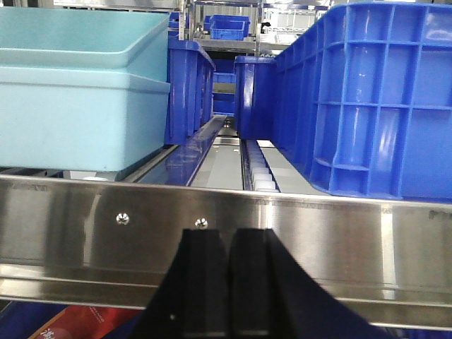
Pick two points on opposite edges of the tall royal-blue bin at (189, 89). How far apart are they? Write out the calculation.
Real span ≈ 16.9 cm
Opposite edges: (188, 136), (191, 40)
Span in the image = √((191 − 188)² + (136 − 40)²) = 96 px
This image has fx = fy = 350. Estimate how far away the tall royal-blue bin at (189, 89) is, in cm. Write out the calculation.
Distance from the camera = focal length × real span ÷ span in the image = 350 × 16.9 ÷ 96 = 61.6 cm
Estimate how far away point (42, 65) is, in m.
0.340
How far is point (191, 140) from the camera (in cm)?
63.6
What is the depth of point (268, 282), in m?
0.087
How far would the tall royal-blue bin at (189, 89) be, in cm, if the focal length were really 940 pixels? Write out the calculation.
Distance from the camera = focal length × real span ÷ span in the image = 940 × 16.9 ÷ 96 = 165.5 cm
